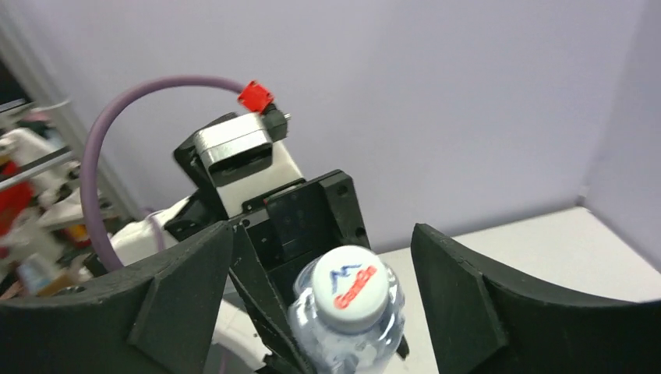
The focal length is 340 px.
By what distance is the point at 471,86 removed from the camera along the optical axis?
2.100 feet

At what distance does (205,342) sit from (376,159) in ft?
2.020

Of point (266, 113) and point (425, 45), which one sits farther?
point (425, 45)

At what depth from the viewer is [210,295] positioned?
0.121m

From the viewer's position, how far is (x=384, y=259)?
847 millimetres

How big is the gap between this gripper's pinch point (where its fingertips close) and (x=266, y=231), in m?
0.092

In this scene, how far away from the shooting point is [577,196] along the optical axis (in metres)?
0.859

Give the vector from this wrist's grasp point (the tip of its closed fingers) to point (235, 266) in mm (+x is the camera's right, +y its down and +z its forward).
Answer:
(-55, 31, 62)

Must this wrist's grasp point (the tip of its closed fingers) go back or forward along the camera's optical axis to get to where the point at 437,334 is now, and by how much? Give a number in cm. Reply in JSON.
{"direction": "back", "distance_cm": 3.4}

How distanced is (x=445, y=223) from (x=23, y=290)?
229.5 centimetres

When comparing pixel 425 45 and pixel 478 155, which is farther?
pixel 478 155

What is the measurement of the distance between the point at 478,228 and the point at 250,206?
30.80 inches

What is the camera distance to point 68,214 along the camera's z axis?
1.168 m

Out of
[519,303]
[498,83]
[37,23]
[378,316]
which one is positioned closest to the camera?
[519,303]

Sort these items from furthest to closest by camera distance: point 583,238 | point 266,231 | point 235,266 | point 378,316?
point 583,238, point 266,231, point 235,266, point 378,316

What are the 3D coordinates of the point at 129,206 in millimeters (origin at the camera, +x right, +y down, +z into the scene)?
(-398, 40, 672)

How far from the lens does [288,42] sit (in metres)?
0.548

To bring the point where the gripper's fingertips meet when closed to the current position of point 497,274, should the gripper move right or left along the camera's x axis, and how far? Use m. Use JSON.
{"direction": "right", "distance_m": 0.047}

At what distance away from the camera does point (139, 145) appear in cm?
61.9

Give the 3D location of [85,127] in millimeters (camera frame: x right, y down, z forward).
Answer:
(-422, -103, 582)

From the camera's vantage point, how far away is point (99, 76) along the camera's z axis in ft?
1.771

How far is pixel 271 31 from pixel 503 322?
55.4 cm

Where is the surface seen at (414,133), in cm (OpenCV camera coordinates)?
(17.4, -10.7, 68.1)

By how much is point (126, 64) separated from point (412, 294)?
70.8 cm

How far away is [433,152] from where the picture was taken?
0.716 meters

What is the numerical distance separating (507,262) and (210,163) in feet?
2.549

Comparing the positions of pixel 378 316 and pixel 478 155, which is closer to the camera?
pixel 378 316
